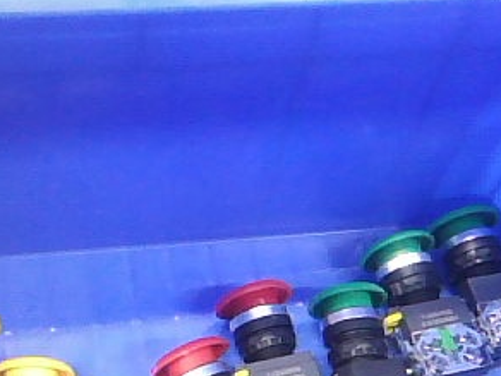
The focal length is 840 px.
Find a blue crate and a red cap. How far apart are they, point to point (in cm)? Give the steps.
Blue crate: at (81, 167), depth ≈ 37.5 cm
Red cap: at (265, 292), depth ≈ 39.3 cm
Difference across the image ≈ 10.1 cm
Depth difference = 39.3 − 37.5 = 1.8 cm
Straight-line distance = √(difference across the image² + depth difference²) = √(10.1² + 1.8²) = 10.3 cm
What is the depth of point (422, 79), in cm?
36.2
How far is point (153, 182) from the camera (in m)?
0.393
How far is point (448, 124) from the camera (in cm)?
39.2
